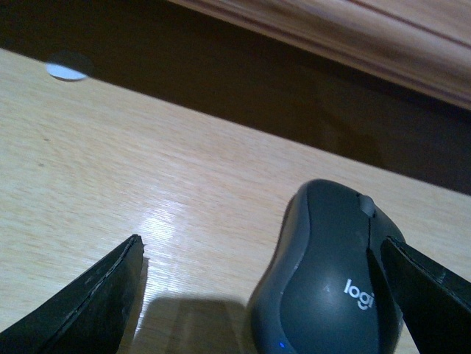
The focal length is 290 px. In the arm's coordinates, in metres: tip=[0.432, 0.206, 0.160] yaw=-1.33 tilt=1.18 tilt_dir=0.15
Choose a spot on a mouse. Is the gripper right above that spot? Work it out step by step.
Mouse: at (321, 300)
Spot straight below the gripper: (232, 281)
Offset right in the picture ≈ 0.026 m
Offset up in the picture ≈ -0.013 m
Picture right, in the arm's axes = (cos(yaw), sin(yaw)) = (cos(-1.33), sin(-1.33)) = (0.238, -0.971)
Picture up, in the arm's axes = (-sin(yaw), cos(yaw)) = (0.971, 0.238)
Move = offset right × picture right + offset up × picture up = 0.026 × (0.238, -0.971) + (-0.013) × (0.971, 0.238) = (-0.006, -0.028) m
Target = tip + move = (0.432, 0.206) + (-0.006, -0.028) = (0.426, 0.178) m
Distance to move = √((-0.006)² + (-0.028)²) = 0.029 m
Lined up (within 0.02 m)? 0.029 ≥ 0.02, so no
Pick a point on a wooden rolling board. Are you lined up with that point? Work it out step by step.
Wooden rolling board: at (105, 162)
Spot straight below the gripper: (232, 281)
Offset right in the picture ≈ -0.067 m
Offset up in the picture ≈ 0.051 m
Picture right, in the arm's axes = (cos(yaw), sin(yaw)) = (cos(-1.33), sin(-1.33)) = (0.238, -0.971)
Picture up, in the arm's axes = (-sin(yaw), cos(yaw)) = (0.971, 0.238)
Move = offset right × picture right + offset up × picture up = -0.067 × (0.238, -0.971) + 0.051 × (0.971, 0.238) = (0.034, 0.077) m
Target = tip + move = (0.432, 0.206) + (0.034, 0.077) = (0.466, 0.283) m
Distance to move = √(0.034² + 0.077²) = 0.084 m
Lined up (within 0.02 m)? 0.084 ≥ 0.02, so no
